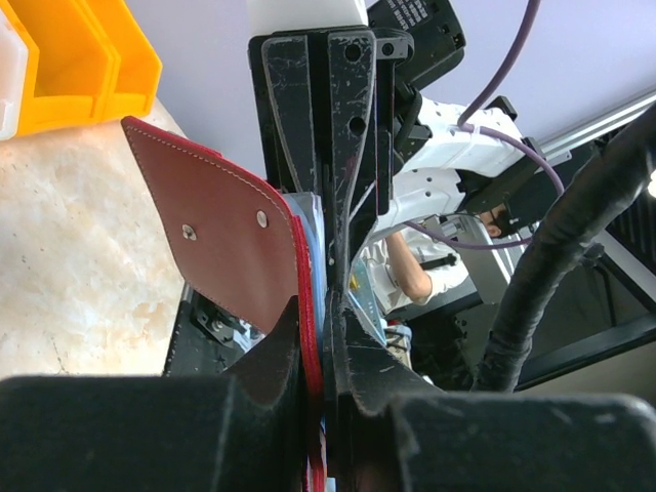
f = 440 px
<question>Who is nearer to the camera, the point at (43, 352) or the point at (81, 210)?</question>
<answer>point at (43, 352)</answer>
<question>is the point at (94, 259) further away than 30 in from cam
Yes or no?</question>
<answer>no</answer>
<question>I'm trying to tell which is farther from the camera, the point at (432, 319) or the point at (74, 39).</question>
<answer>point at (432, 319)</answer>
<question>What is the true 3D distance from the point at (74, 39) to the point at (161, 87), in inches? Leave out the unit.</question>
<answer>13.0</answer>
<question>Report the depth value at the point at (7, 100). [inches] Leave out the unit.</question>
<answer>12.0</answer>
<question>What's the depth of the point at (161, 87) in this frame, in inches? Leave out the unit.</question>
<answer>28.5</answer>
